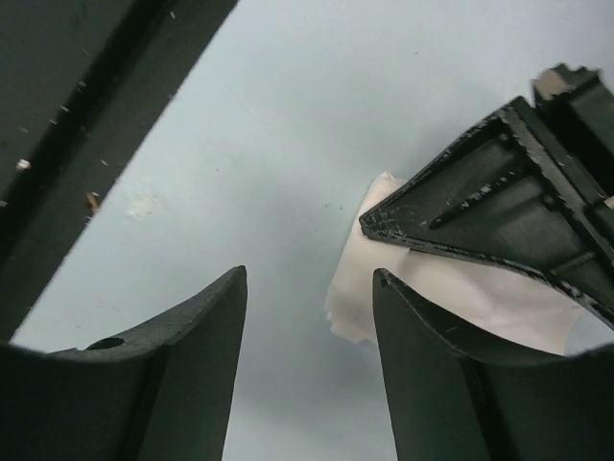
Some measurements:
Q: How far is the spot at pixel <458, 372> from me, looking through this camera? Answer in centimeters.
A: around 6.2cm
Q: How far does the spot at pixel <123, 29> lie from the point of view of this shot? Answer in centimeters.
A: around 17.6cm
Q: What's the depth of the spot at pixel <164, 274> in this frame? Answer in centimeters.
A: around 18.9cm
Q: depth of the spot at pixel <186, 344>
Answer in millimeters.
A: around 80mm
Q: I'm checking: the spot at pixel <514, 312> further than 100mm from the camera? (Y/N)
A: Y
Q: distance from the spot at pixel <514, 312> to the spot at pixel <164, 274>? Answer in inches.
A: around 7.8in
